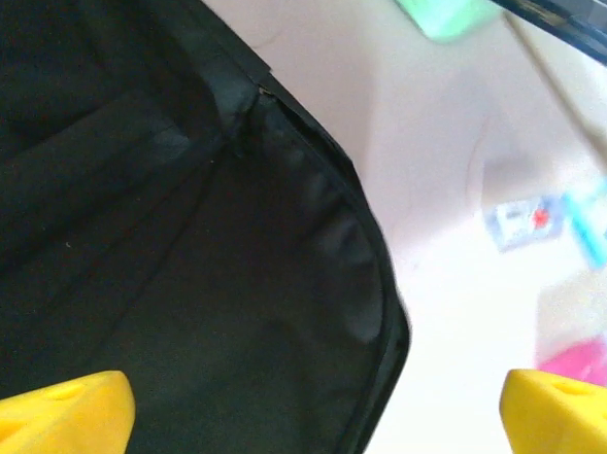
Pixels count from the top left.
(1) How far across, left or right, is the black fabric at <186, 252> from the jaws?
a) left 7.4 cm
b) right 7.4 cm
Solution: a
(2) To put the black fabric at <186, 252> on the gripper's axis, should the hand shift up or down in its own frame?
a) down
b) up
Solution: a
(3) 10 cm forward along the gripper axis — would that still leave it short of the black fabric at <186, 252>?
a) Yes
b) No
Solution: a
